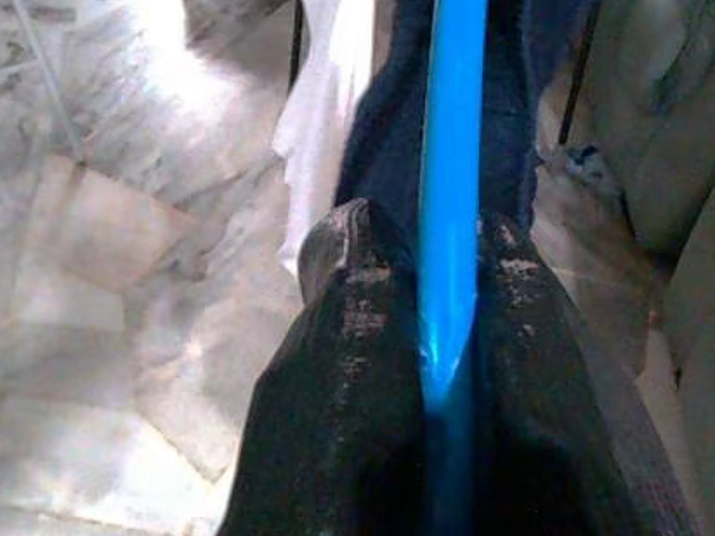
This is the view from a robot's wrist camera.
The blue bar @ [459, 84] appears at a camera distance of 8 centimetres.
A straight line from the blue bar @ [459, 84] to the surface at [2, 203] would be 118 centimetres long.
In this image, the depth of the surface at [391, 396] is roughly 6 centimetres.
